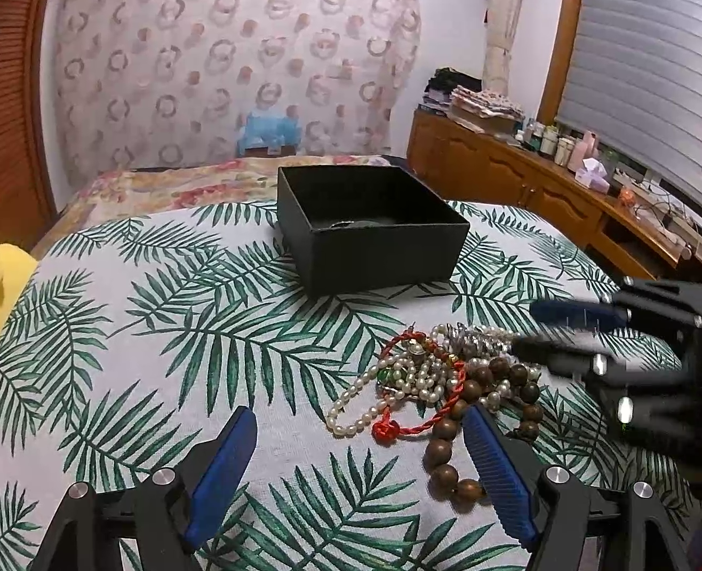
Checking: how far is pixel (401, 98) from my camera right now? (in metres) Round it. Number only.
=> 2.0
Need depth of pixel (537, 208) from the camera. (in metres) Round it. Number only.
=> 1.3
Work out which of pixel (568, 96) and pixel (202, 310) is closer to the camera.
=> pixel (202, 310)
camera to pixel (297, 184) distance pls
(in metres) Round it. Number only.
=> 0.3
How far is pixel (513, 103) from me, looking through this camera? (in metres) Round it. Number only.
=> 1.6
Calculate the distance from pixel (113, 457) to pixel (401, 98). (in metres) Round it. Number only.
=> 2.4
